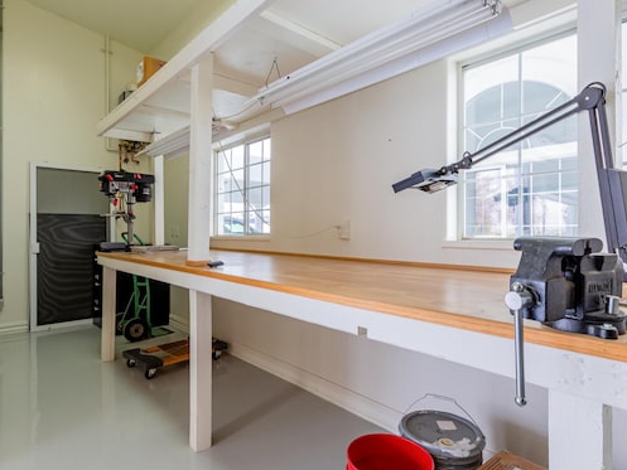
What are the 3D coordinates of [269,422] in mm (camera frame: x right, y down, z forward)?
(-280, 1168, 2249)

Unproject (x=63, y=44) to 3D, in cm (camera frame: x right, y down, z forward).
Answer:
(-300, -228, 423)

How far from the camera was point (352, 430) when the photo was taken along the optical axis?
2.19m

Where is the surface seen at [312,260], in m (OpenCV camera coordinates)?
(-0.01, 0.17, 2.37)

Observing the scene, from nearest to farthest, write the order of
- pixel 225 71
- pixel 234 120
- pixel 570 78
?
pixel 570 78
pixel 225 71
pixel 234 120

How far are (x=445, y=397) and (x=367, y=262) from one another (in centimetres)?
81

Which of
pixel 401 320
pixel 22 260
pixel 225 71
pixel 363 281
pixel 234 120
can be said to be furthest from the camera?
pixel 22 260

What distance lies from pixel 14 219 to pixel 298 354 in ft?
11.8

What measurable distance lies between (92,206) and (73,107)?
1.21 m

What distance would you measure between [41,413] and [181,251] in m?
1.49

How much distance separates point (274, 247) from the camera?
3180mm

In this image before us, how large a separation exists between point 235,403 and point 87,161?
3655 mm

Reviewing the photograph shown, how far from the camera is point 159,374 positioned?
2906mm

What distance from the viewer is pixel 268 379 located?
2.91 metres

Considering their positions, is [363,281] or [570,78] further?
[570,78]

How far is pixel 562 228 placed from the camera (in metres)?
1.85

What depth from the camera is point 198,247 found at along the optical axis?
75.8 inches

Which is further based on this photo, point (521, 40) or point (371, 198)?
point (371, 198)

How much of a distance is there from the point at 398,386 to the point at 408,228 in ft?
3.07

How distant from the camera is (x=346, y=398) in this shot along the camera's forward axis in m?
2.46

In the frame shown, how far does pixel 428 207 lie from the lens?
2.15 meters

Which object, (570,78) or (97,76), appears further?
(97,76)

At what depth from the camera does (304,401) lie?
255 centimetres
